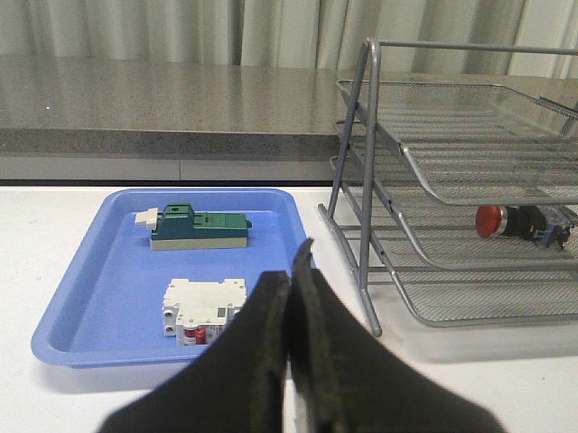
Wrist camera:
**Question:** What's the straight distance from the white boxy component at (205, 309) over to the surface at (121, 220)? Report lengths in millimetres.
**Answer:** ~246 mm

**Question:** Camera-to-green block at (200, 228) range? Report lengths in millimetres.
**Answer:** I'd say 536 mm.

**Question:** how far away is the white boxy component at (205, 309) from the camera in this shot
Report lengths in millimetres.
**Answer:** About 403 mm from the camera.

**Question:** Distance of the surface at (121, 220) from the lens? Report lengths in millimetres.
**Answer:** Roughly 589 mm from the viewpoint.

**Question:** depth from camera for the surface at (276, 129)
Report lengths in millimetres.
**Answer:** 701 mm or so.

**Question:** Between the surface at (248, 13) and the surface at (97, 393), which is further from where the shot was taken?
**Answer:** I think the surface at (248, 13).

